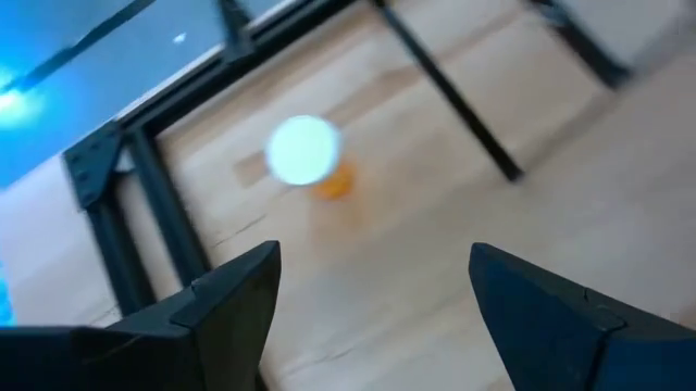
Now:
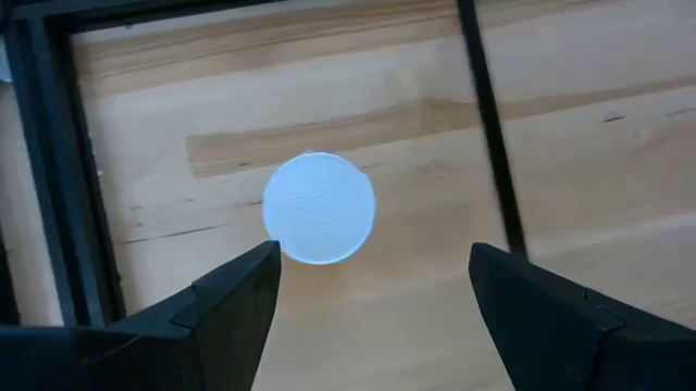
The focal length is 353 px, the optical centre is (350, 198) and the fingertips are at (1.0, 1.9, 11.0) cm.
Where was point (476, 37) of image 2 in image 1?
[398, 22]
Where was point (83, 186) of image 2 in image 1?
[181, 220]
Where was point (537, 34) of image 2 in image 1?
out of view
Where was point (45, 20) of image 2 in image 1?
[142, 128]
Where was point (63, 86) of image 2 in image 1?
[159, 164]
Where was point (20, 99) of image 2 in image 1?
[139, 179]
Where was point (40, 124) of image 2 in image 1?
[151, 189]
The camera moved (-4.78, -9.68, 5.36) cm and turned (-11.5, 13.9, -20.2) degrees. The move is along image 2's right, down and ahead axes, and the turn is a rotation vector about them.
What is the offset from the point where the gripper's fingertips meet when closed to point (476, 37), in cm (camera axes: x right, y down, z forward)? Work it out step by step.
Same point in image 1: (398, 22)
Lens distortion: small
Without the rotation = (398, 22) rotated by (11.5, -13.9, 20.2) degrees = (391, -54)
Shift in y = -54 - 37 = -91 px
Pixels from centre = -54 - 198 = -252 px
Depth = (focal length · move down - pixels from centre · move ahead) / shift = (353 · (-9.68) - (-252) · 5.36) / (-91) = (-3417.04 - (-1350.72)) / (-91) = -2066.32 / (-91) = 22.7 cm
Right of the camera ≈ 8.2 cm
Down from the camera ≈ -10.5 cm
From the fingertips = (right, down, depth) - fingertips = (8.2, -10.5, 22.7) - (1.0, 1.9, 11.0) = (7.2, -12.4, 11.7) cm
Between the fingers? no
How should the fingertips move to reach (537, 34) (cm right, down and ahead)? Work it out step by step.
Same point in image 1: out of view, so can't triangulate
Depth ≈ 23.0 cm
Right of the camera ≈ 12.4 cm
Down from the camera ≈ -10.9 cm
From the fingertips = (right, down, depth) - fingertips = (12.4, -10.9, 23.0) - (1.0, 1.9, 11.0) = (11.4, -12.8, 12.0) cm
Between the fingers? no
